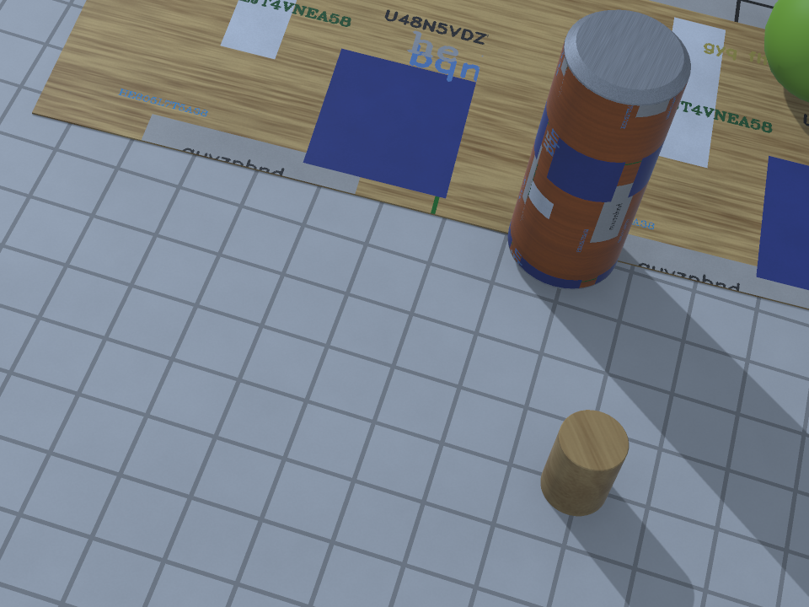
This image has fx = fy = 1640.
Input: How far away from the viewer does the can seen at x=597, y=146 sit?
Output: approx. 678 millimeters
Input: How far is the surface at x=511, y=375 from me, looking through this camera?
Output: approx. 730 millimeters
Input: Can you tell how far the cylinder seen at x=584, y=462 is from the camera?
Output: approx. 663 millimeters
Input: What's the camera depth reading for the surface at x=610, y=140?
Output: approx. 673 millimeters
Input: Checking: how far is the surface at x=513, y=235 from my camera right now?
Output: approx. 757 millimeters
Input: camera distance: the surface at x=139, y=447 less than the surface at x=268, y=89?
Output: yes
